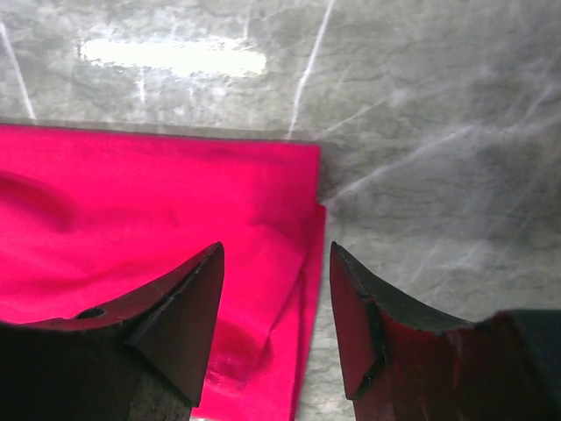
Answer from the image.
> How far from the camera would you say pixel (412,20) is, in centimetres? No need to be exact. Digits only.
14
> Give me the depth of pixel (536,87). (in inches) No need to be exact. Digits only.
6
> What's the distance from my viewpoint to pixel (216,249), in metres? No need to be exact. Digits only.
0.14
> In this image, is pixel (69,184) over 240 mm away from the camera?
no
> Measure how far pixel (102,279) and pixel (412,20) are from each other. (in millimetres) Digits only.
214
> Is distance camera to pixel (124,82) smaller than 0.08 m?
no
